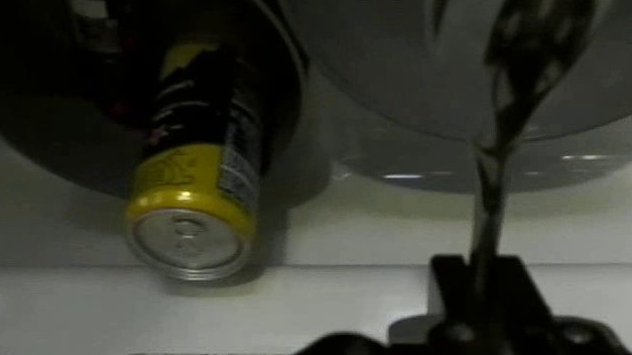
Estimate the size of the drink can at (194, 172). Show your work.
Actual size ≈ 12.4 cm
Edge pixels: (187, 281), (203, 37)
Size in the image = √((203 - 187)² + (281 - 37)²) = 245 px
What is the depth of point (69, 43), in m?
0.387
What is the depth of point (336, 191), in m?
0.457
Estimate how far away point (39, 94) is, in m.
0.387
